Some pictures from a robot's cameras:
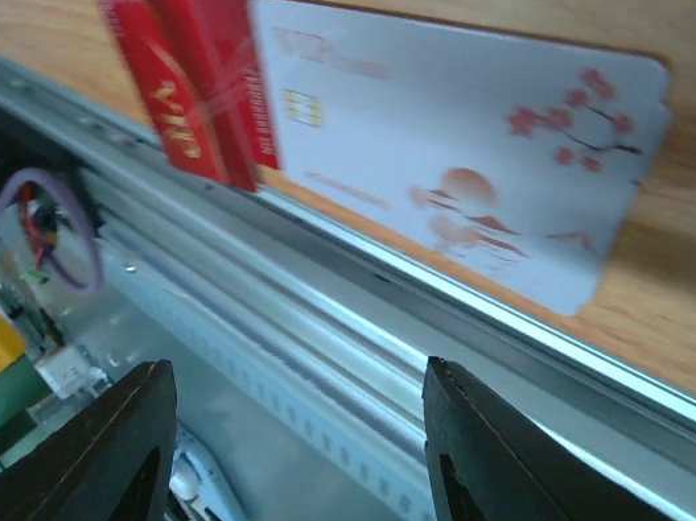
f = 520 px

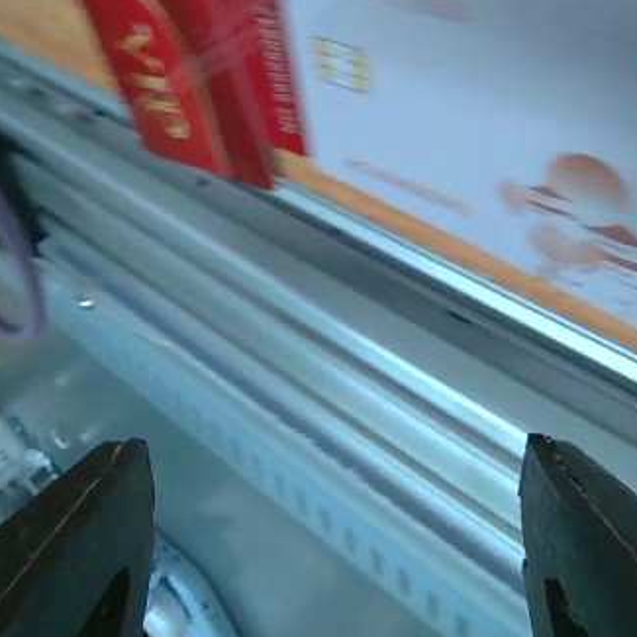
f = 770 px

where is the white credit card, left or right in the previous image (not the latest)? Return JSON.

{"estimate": "right"}

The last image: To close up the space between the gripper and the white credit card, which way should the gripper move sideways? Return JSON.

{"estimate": "right"}

